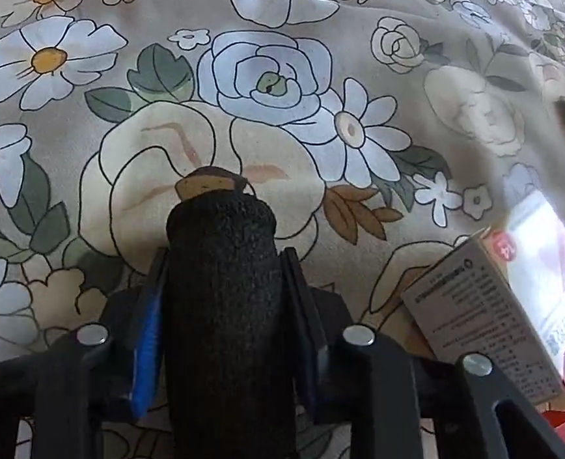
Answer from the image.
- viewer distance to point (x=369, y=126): 16.9 cm.
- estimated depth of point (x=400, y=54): 19.6 cm.
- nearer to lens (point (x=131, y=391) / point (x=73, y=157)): Point (x=131, y=391).
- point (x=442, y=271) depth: 11.3 cm.
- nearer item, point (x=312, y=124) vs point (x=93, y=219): Point (x=93, y=219).
